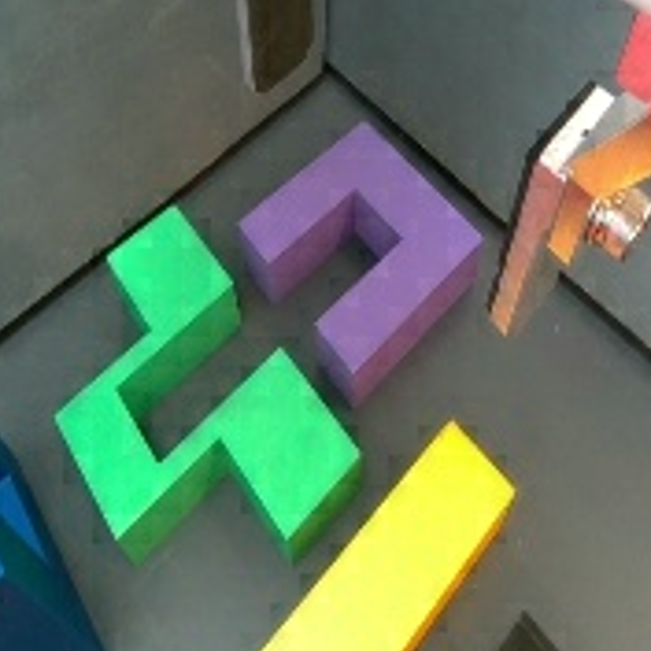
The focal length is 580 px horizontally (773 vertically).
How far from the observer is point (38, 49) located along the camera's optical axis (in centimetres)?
32.9

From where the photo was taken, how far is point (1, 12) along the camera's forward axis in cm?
31.8

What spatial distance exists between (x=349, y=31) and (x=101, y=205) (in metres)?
0.20

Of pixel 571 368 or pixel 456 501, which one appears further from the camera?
pixel 571 368

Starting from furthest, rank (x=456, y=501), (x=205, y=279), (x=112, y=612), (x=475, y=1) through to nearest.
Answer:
(x=475, y=1) > (x=205, y=279) > (x=112, y=612) > (x=456, y=501)

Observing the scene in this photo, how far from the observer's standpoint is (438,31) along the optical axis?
375 mm

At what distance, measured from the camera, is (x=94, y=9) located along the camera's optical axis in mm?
340

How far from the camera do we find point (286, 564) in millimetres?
280

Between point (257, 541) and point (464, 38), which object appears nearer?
point (257, 541)

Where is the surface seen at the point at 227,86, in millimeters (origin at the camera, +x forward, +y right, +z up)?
(385, -65, 120)

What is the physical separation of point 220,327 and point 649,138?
256 mm

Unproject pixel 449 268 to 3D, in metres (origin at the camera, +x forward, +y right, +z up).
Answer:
(0.314, 0.068, 0.024)

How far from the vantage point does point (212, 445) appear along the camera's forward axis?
0.28 meters

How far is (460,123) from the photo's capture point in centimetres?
37.1

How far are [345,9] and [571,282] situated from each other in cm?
21.6

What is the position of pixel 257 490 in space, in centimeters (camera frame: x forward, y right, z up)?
(26.5, -3.0, -5.5)

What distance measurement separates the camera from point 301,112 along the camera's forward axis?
1.356 feet

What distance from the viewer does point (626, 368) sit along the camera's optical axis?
1.044 ft

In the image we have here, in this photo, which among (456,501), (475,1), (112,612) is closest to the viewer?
(456,501)

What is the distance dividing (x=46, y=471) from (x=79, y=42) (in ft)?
0.60

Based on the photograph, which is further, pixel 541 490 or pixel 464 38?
pixel 464 38

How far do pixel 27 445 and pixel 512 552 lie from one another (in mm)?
250

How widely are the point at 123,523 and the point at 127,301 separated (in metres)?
0.10
